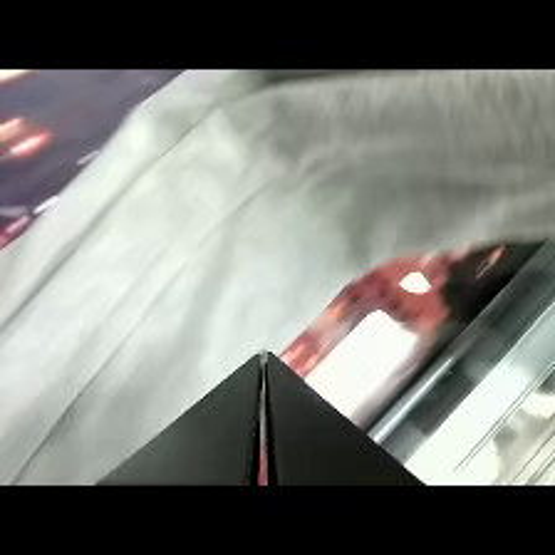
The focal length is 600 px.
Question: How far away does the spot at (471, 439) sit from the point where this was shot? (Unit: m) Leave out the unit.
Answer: 0.375

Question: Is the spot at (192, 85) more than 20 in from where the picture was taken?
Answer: No

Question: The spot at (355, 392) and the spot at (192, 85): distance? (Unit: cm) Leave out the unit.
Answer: 18.3

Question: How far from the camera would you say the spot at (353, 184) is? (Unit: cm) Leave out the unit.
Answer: 29.2

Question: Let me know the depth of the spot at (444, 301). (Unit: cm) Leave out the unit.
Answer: 34.0

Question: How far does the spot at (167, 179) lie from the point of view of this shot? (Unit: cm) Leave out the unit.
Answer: 25.2

